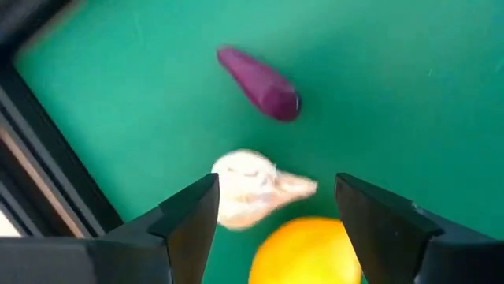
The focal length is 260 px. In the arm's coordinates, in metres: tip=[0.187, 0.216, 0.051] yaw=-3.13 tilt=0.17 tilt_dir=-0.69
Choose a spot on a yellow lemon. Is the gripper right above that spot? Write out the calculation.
Yellow lemon: pixel (305, 255)
Spot straight below the gripper: (282, 152)
Error right in the picture ≈ 0.014 m
Error up in the picture ≈ -0.045 m
Picture right, in the arm's axes = (cos(yaw), sin(yaw)) = (cos(-3.13), sin(-3.13)) = (-1.000, -0.012)
Picture up, in the arm's axes = (-sin(yaw), cos(yaw)) = (0.012, -1.000)
Move = error right × picture right + error up × picture up = 0.014 × (-1.000, -0.012) + (-0.045) × (0.012, -1.000) = (-0.015, 0.045) m
Target = tip + move = (0.187, 0.216) + (-0.015, 0.045) = (0.172, 0.261) m
Distance to move = √((-0.015)² + 0.045²) = 0.047 m
Lined up (within 0.02 m)? 0.047 ≥ 0.02, so no
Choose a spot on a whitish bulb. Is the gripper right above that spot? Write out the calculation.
Whitish bulb: pixel (260, 188)
Spot straight below the gripper: (282, 152)
Error right in the picture ≈ -0.012 m
Error up in the picture ≈ -0.016 m
Picture right, in the arm's axes = (cos(yaw), sin(yaw)) = (cos(-3.13), sin(-3.13)) = (-1.000, -0.012)
Picture up, in the arm's axes = (-sin(yaw), cos(yaw)) = (0.012, -1.000)
Move = error right × picture right + error up × picture up = -0.012 × (-1.000, -0.012) + (-0.016) × (0.012, -1.000) = (0.012, 0.016) m
Target = tip + move = (0.187, 0.216) + (0.012, 0.016) = (0.199, 0.232) m
Distance to move = √(0.012² + 0.016²) = 0.02000 m
Lined up (within 0.02 m)? 0.02000 ≥ 0.02, so no
